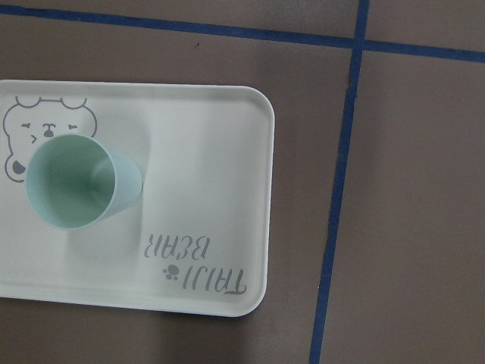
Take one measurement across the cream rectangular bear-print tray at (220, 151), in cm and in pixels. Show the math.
True span: about 22.5 cm
Edge pixels: (132, 308), (138, 83)
Span in pixels = sqrt((138 - 132)^2 + (308 - 83)^2) = 225 px
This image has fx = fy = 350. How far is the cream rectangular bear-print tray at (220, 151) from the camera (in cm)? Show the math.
Depth = focal length * true span / span in pixels = 350 * 22.5 / 225 = 35.0 cm
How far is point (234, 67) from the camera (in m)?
0.35
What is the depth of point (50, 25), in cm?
36.9
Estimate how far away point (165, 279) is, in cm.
35.3
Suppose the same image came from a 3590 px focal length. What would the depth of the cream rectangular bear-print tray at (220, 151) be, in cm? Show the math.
Depth = focal length * true span / span in pixels = 3590 * 22.5 / 225 = 359.0 cm
